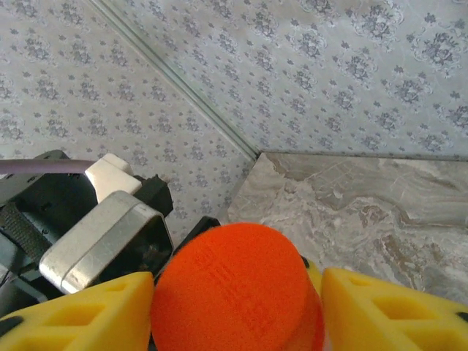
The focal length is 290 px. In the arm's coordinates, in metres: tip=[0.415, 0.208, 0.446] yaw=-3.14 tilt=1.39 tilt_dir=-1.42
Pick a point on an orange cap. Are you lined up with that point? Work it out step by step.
Orange cap: at (236, 292)
Where the gripper would land if it went straight down: (238, 283)
Gap right in the image ≈ 0.005 m
Gap up in the image ≈ -0.008 m
Image right, in the arm's axes = (cos(yaw), sin(yaw)) = (cos(-3.14), sin(-3.14)) = (-1.000, -0.002)
Image up, in the arm's axes = (-sin(yaw), cos(yaw)) = (0.002, -1.000)
Move = gap right · image right + gap up · image up = 0.005 · (-1.000, -0.002) + (-0.008) · (0.002, -1.000) = (-0.005, 0.008) m
New position = tip + move = (0.415, 0.208) + (-0.005, 0.008) = (0.410, 0.216) m
Distance to move = √((-0.005)² + 0.008²) = 0.009 m
Lined up (within 0.02 m)? 0.009 < 0.02, so yes
